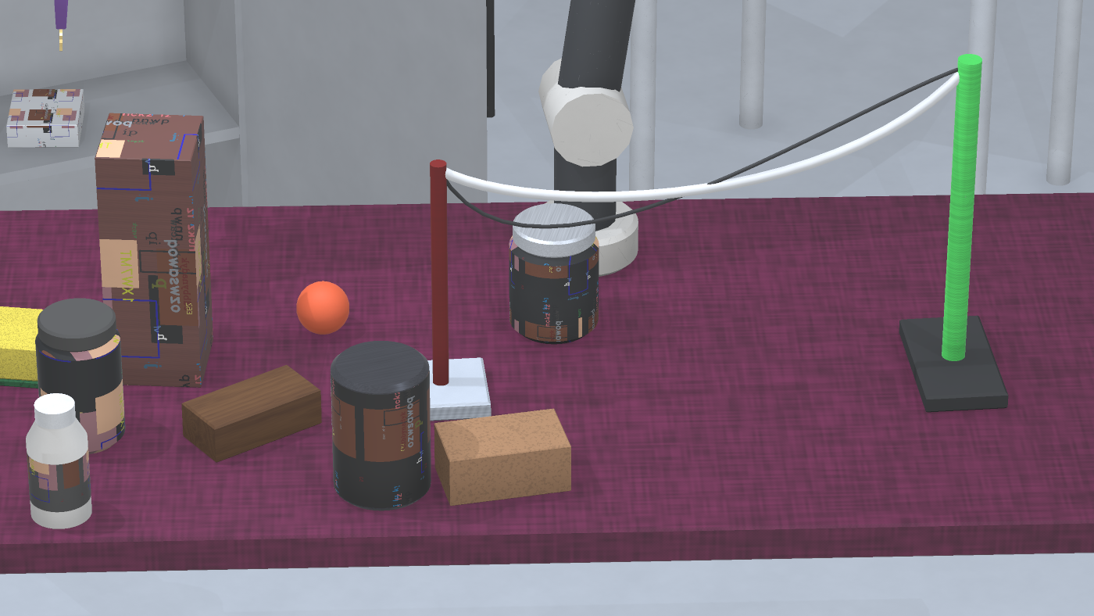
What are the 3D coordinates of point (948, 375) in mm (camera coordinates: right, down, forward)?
(316, 53, 3418)

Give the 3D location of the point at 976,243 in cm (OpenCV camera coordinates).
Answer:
(35.9, -5.4, 363.1)

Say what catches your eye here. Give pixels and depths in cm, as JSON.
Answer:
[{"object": "box", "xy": [502, 456], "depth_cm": 327.0}, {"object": "bottle", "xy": [58, 464], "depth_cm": 322.5}]

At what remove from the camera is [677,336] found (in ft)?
11.478

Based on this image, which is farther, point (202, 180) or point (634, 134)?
point (634, 134)

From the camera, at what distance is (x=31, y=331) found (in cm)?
343.2

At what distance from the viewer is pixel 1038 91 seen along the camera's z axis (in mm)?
5272

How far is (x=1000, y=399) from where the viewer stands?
3398 mm

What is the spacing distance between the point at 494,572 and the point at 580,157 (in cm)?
93.0

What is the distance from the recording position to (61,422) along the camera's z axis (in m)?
3.217

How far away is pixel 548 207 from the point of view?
3486mm

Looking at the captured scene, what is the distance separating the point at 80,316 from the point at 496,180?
1798 millimetres

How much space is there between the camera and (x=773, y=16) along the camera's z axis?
544.8 cm

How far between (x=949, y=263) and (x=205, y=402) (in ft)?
1.935

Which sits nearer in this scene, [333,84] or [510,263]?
[510,263]

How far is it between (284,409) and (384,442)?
0.457 feet

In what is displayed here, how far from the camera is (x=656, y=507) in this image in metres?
3.280
